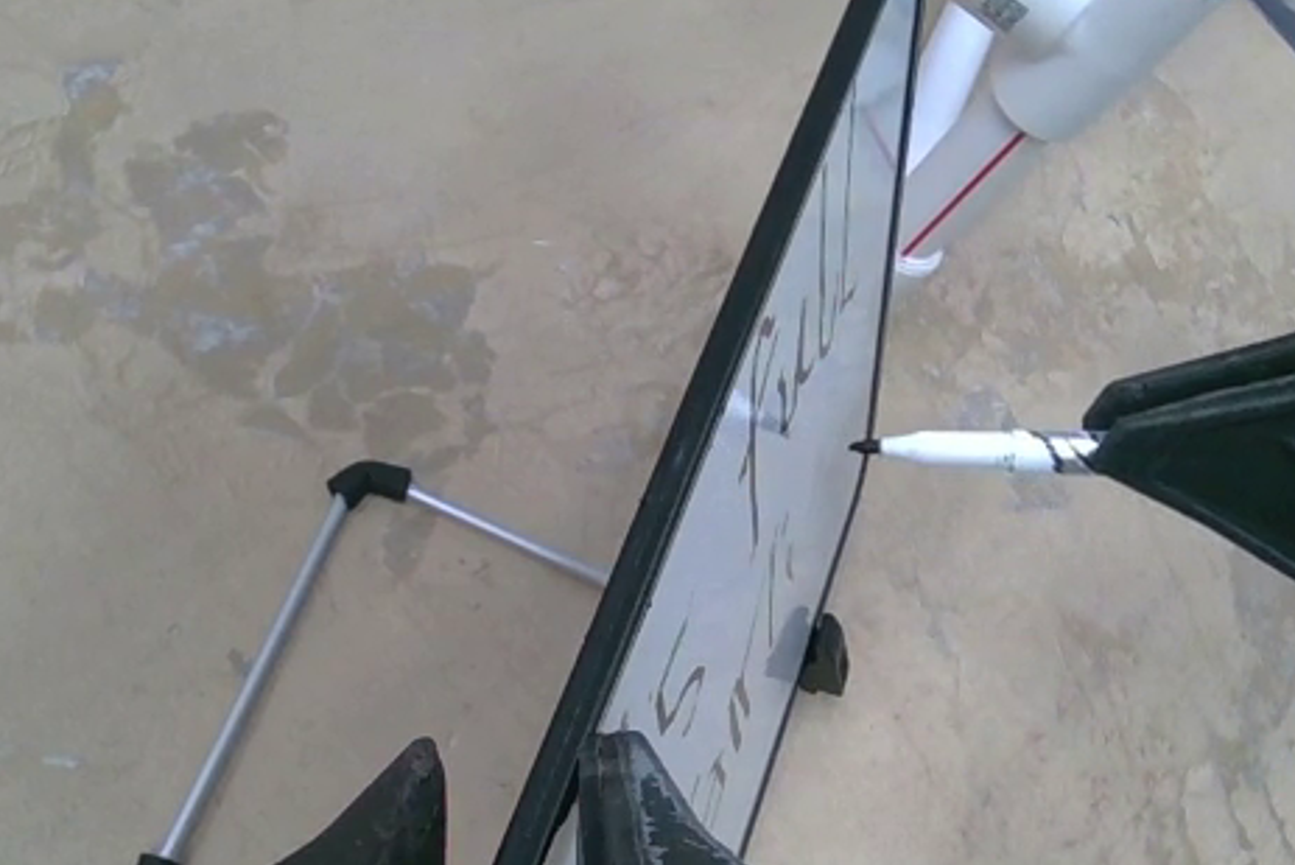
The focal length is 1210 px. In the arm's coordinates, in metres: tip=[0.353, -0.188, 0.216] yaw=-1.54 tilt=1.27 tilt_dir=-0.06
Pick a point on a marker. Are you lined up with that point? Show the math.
Marker: pixel (999, 449)
Where the gripper would land if lowered straight down: (530, 753)
Error right in the picture ≈ 0.120 m
Error up in the picture ≈ 0.092 m
Picture right, in the arm's axes = (cos(yaw), sin(yaw)) = (cos(-1.54), sin(-1.54)) = (0.031, -1.000)
Picture up, in the arm's axes = (-sin(yaw), cos(yaw)) = (1.000, 0.031)
Move = error right × picture right + error up × picture up = 0.120 × (0.031, -1.000) + 0.092 × (1.000, 0.031) = (0.096, -0.117) m
New position = tip + move = (0.353, -0.188) + (0.096, -0.117) = (0.449, -0.305) m
Distance to move = √(0.096² + (-0.117)²) = 0.151 m
Lined up (within 0.02 m)? 0.151 ≥ 0.02, so no
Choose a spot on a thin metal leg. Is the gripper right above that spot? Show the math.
Thin metal leg: pixel (334, 524)
Where the gripper would land if lowered straight down: (530, 753)
Error right in the picture ≈ -0.012 m
Error up in the picture ≈ 0.118 m
Picture right, in the arm's axes = (cos(yaw), sin(yaw)) = (cos(-1.54), sin(-1.54)) = (0.031, -1.000)
Picture up, in the arm's axes = (-sin(yaw), cos(yaw)) = (1.000, 0.031)
Move = error right × picture right + error up × picture up = -0.012 × (0.031, -1.000) + 0.118 × (1.000, 0.031) = (0.118, 0.016) m
New position = tip + move = (0.353, -0.188) + (0.118, 0.016) = (0.471, -0.172) m
Distance to move = √(0.118² + 0.016²) = 0.119 m
Lined up (within 0.02 m)? 0.119 ≥ 0.02, so no
